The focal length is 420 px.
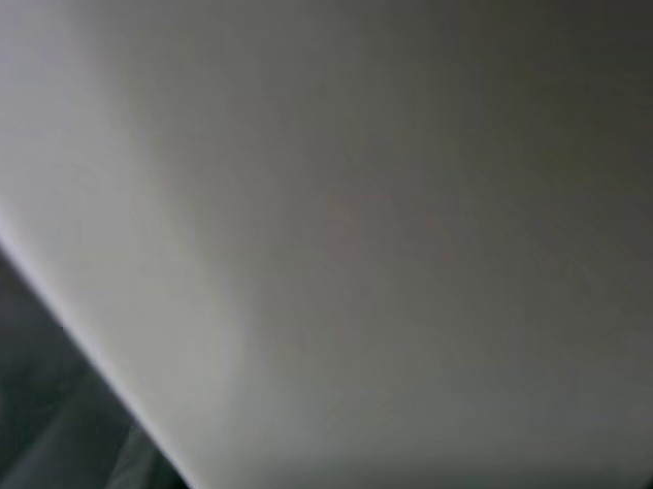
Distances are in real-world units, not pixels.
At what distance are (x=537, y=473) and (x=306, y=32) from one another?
94mm

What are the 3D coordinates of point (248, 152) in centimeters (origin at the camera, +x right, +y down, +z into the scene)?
(-1.1, -1.3, 5.9)

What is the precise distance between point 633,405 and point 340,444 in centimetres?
5.4

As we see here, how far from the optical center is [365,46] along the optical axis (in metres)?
0.052

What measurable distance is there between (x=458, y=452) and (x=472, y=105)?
7.1 centimetres

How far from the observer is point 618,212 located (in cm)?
6.0

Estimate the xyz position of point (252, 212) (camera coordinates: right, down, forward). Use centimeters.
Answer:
(-1.1, -0.5, 6.4)

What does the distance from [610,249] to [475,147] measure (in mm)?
27

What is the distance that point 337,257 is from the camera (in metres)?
0.067

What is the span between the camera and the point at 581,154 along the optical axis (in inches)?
2.23

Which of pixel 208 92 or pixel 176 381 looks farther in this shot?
pixel 176 381

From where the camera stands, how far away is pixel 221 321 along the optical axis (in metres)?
0.075

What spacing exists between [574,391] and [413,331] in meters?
0.032

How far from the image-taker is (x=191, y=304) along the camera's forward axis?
7.4cm

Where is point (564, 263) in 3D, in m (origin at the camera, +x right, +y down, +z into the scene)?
(0.037, 0.003, 0.064)

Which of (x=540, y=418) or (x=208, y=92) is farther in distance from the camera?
(x=540, y=418)

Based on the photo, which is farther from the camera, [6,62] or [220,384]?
[220,384]

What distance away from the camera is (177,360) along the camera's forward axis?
0.081 meters

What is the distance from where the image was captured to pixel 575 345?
70 mm

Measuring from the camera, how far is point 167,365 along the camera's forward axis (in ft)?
0.270

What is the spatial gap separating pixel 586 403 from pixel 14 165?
0.343ft
